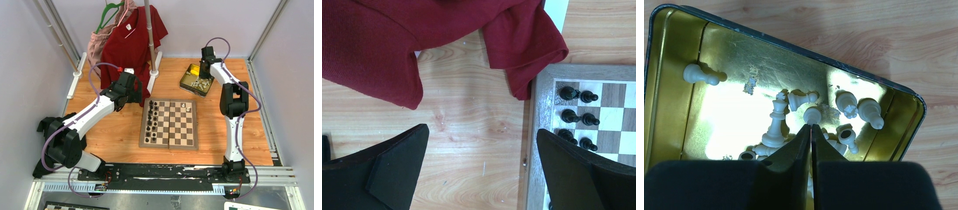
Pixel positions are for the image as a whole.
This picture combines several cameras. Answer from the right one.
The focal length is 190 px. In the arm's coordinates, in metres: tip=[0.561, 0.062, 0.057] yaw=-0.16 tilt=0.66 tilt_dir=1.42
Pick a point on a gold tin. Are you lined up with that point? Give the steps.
Gold tin: pixel (675, 109)
Spot straight below the gripper: (812, 119)
Error right in the image ≈ -0.109 m
Error up in the image ≈ 0.015 m
Image right, in the arm's axes = (cos(yaw), sin(yaw)) = (cos(-0.16), sin(-0.16)) = (0.987, -0.159)
Image up, in the arm's axes = (-sin(yaw), cos(yaw)) = (0.159, 0.987)
Move = error right × image right + error up × image up = -0.109 × (0.987, -0.159) + 0.015 × (0.159, 0.987) = (-0.105, 0.032) m
Goal = tip + move = (0.561, 0.062) + (-0.105, 0.032) = (0.456, 0.094) m
Distance to move = √((-0.105)² + 0.032²) = 0.110 m
Lined up (within 0.02 m)? 0.110 ≥ 0.02, so no
